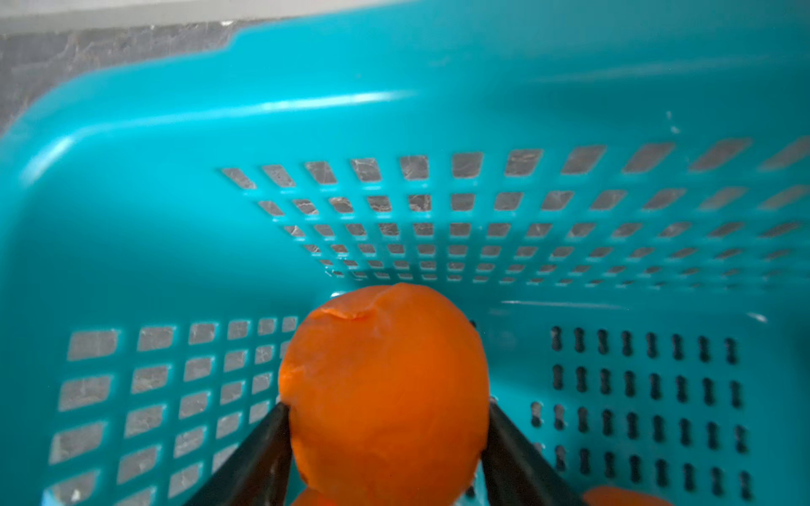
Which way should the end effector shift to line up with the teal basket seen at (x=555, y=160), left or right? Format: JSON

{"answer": "right"}

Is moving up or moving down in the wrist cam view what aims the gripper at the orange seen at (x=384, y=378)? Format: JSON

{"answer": "up"}

